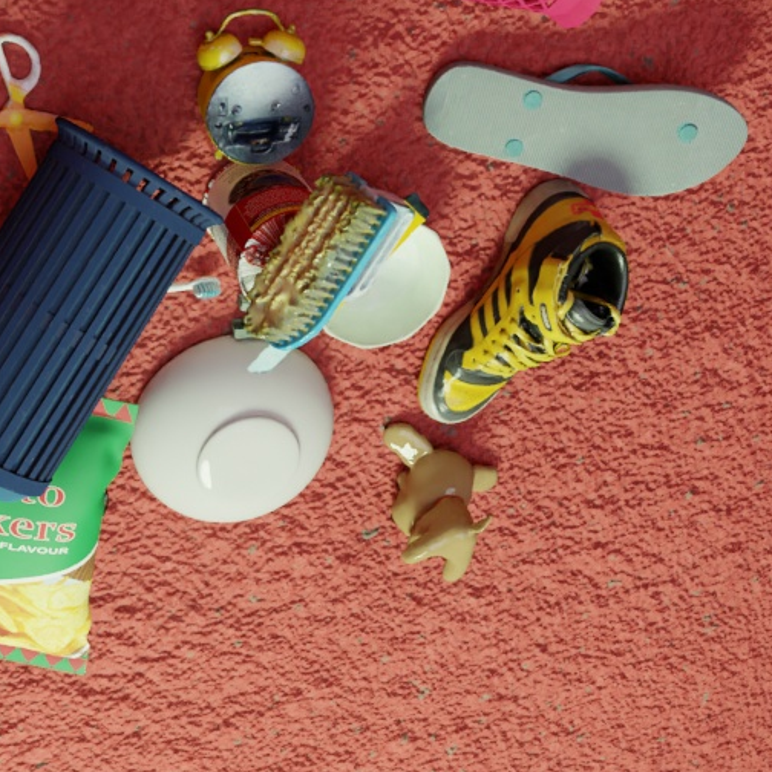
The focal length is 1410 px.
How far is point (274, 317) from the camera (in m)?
1.144
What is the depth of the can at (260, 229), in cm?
106.9
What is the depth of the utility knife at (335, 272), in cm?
109.1
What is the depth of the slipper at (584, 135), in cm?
115.1
